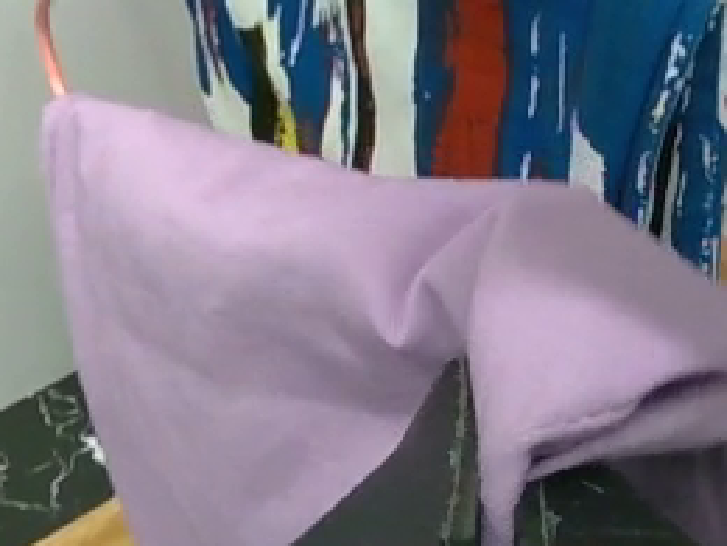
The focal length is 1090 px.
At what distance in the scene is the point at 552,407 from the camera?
0.108 meters

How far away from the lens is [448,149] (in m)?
0.381

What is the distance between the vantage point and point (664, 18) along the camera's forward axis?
297mm

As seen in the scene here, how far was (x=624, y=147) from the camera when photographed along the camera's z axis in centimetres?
31.8

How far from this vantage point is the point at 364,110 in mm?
406

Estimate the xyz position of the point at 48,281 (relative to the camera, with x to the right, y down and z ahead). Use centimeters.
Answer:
(-19.8, 0.5, 73.4)

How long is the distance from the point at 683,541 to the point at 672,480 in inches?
1.27

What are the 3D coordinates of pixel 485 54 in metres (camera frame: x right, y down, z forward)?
(0.040, -0.071, 0.354)

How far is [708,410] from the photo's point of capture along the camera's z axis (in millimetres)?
111

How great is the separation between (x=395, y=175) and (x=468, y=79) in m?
0.056

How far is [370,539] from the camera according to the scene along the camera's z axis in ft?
0.293

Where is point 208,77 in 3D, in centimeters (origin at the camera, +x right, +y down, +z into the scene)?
(-6.4, -8.4, 47.9)

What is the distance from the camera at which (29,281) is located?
0.728m

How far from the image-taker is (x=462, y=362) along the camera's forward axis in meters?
0.143

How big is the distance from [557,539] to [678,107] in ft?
0.876

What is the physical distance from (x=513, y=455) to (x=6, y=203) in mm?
637
